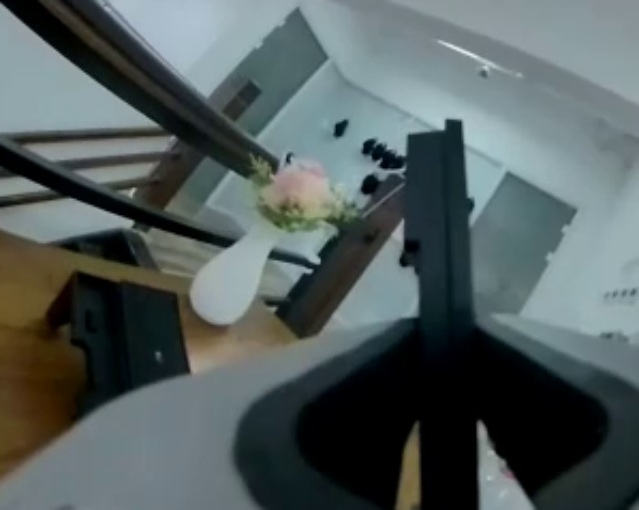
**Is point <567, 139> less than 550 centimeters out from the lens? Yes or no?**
Yes.

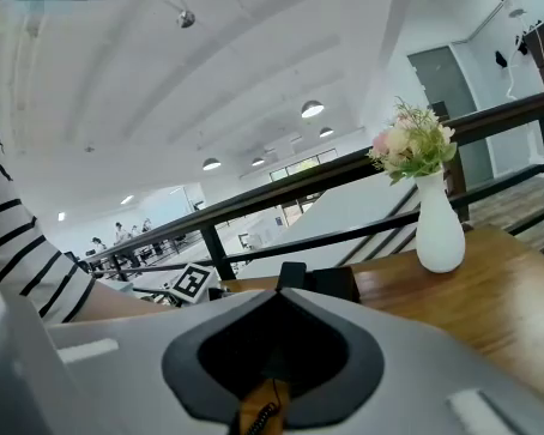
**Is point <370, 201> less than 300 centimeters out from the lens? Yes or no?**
Yes.

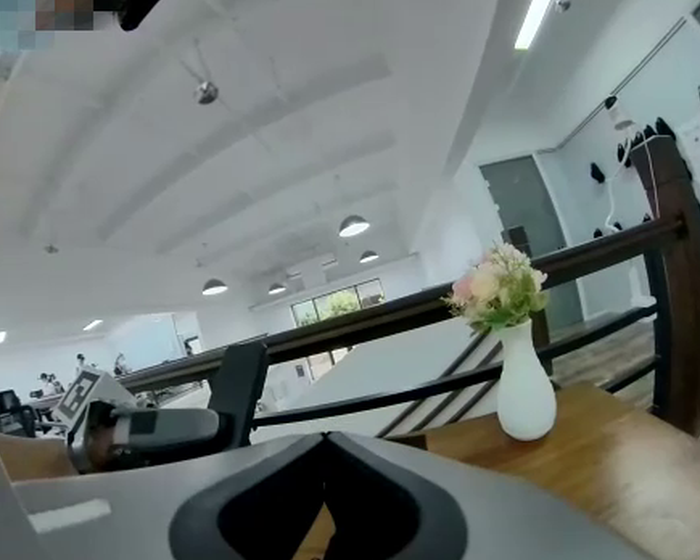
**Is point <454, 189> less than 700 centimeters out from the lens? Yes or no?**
Yes.

